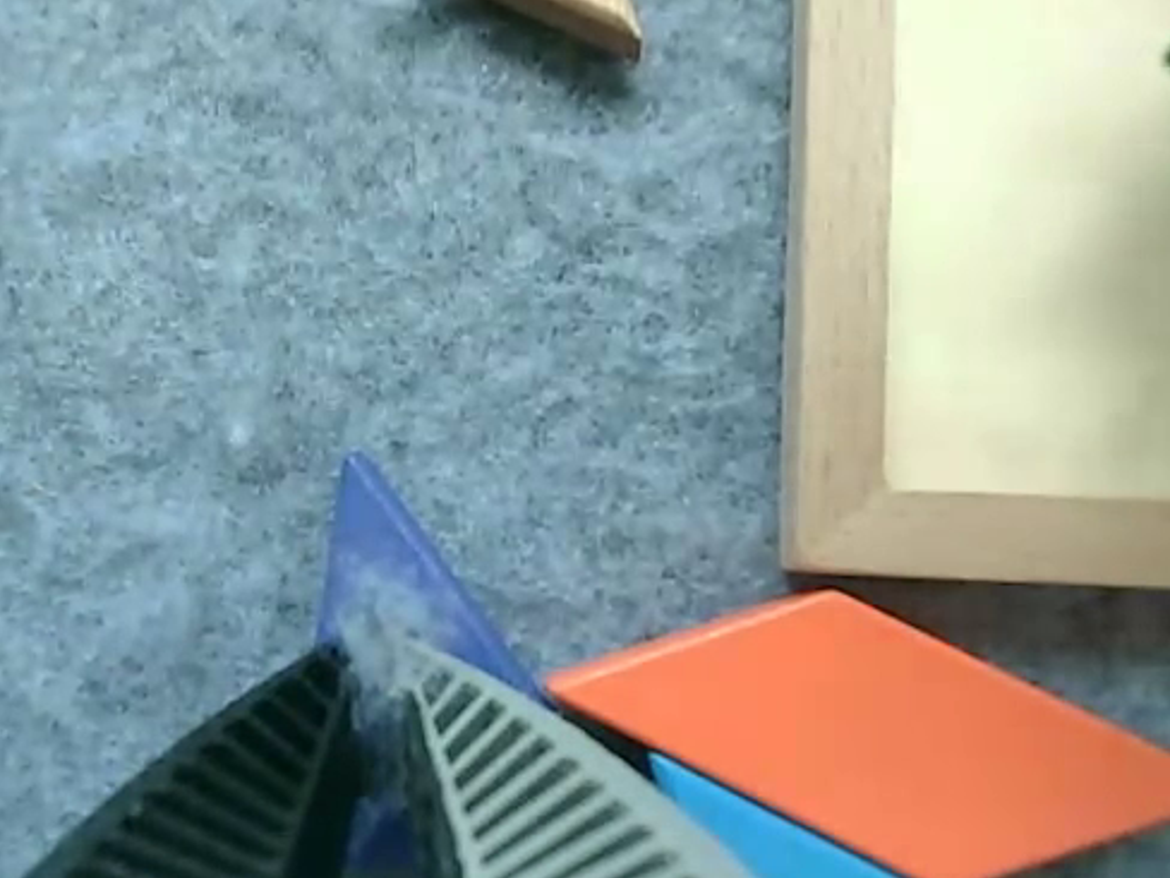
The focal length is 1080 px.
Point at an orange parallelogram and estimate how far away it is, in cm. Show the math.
Location: (917, 754)
Edges: (837, 838), (932, 639)
Apparent size = sqrt((932 - 837)**2 + (838 - 639)**2) = 221 px
Actual size ~ 2.4 cm
Depth = focal length * actual size / apparent size = 1080 * 2.4 / 221 = 11.7 cm
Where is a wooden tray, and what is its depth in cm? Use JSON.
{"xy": [1003, 279], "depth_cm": 12.7}
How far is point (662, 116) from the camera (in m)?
0.13
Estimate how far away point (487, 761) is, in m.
0.10
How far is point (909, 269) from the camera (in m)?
0.13
